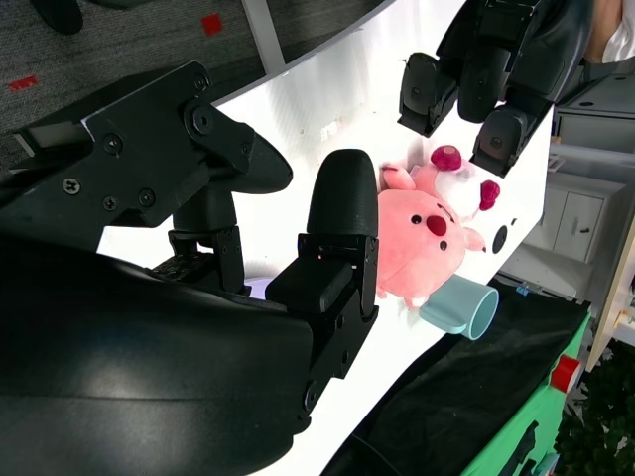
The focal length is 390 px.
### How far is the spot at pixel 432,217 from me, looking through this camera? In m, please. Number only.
0.409

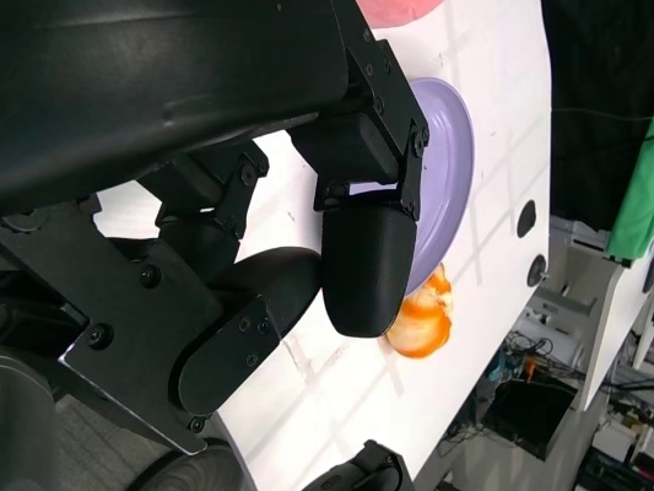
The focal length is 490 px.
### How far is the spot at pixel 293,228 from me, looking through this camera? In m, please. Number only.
0.357

